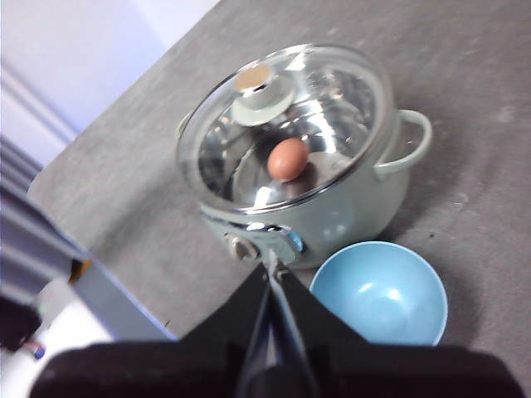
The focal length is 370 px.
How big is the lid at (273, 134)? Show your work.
True span ≈ 23.1 cm
Edges: (192, 189), (377, 65)
Span in pixels = sqrt((377 - 192)^2 + (189 - 65)^2) = 223 px
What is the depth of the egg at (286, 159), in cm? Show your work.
True span ≈ 5.4 cm
Edges: (271, 176), (303, 143)
Span in pixels = sqrt((303 - 271)^2 + (176 - 143)^2) = 46 px
Distance from the camera = focal length * true span / span in pixels = 370 * 5.4 / 46 = 43.4 cm
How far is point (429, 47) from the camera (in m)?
0.576
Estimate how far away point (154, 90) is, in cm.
84.6
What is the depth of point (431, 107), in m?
0.507
